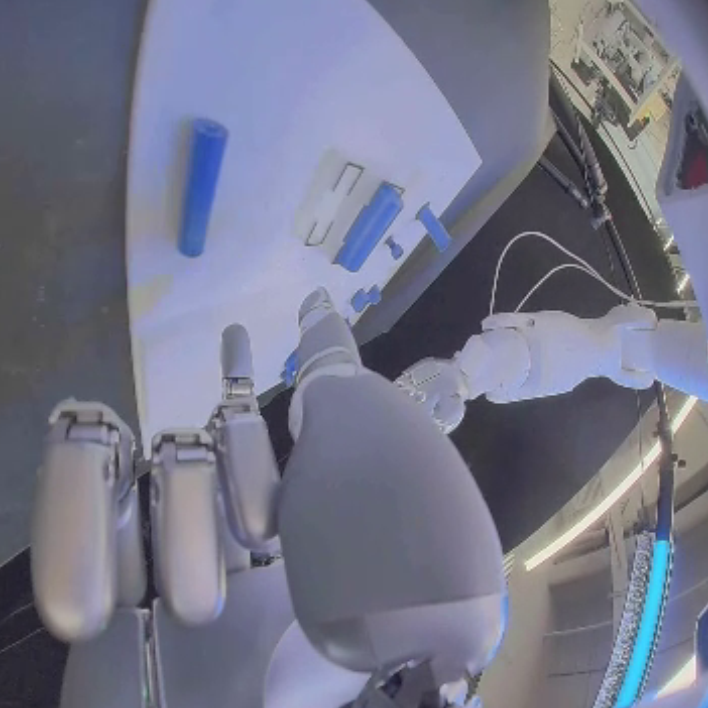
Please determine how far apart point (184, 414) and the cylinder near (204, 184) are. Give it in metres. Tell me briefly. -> I'd say 0.241 metres.
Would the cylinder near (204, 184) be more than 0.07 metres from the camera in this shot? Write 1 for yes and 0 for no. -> 1
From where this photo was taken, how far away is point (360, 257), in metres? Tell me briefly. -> Roughly 0.222 metres.
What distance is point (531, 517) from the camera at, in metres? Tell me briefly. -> About 0.996 metres from the camera.
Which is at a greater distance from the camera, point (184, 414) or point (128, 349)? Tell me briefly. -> That's point (184, 414).
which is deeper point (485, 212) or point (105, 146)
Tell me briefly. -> I think point (485, 212).
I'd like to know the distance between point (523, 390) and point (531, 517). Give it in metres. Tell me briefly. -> The distance is about 0.937 metres.
